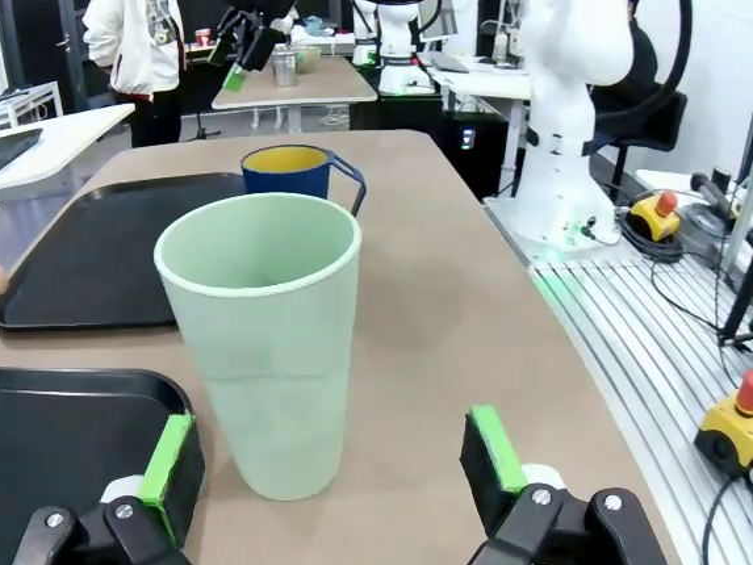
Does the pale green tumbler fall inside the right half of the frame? no
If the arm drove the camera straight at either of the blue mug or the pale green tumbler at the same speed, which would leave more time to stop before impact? the blue mug
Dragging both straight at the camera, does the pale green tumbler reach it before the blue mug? yes
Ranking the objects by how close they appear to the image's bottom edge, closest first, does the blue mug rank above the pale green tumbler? no
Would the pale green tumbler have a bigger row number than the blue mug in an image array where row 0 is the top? yes
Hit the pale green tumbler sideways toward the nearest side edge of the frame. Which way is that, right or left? left
